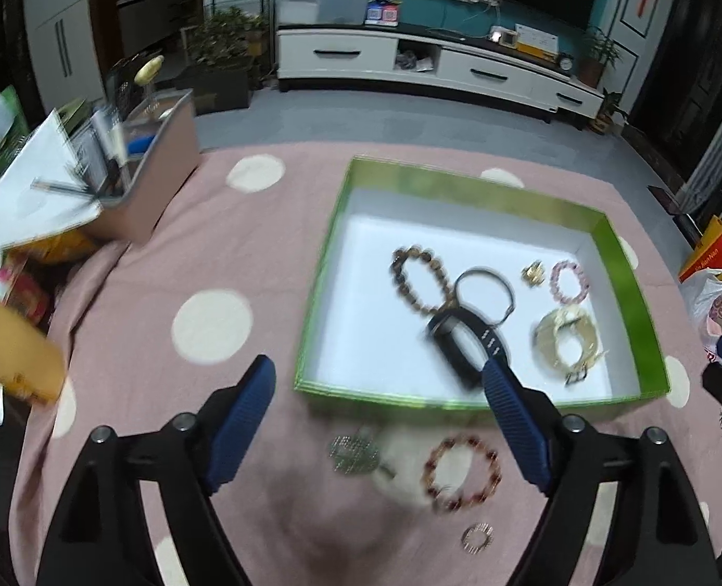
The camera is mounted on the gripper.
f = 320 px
Operator: The spot at column 190, row 221 closer than 50 cm to the lens? Write 1 for yes and 0 for no.
Robot: 1
Operator: The spot at column 380, row 304 closer than 20 cm to the lens? Write 1 for yes and 0 for no.
Robot: 0
Operator: The spot at column 491, row 248 closer than 70 cm to the lens? Write 1 for yes and 0 for no.
Robot: 1
Operator: The spot at column 430, row 374 closer than 40 cm to the lens? Write 1 for yes and 0 for no.
Robot: 1
